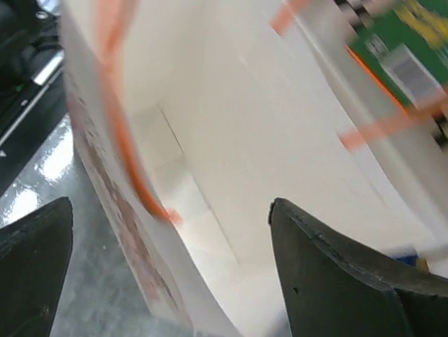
[INFO] the paper bag at 199,132 forward offset from the fingertips along the gripper's axis: 20 cm
[INFO] side shift to align with the paper bag at 199,132: Right 2 cm
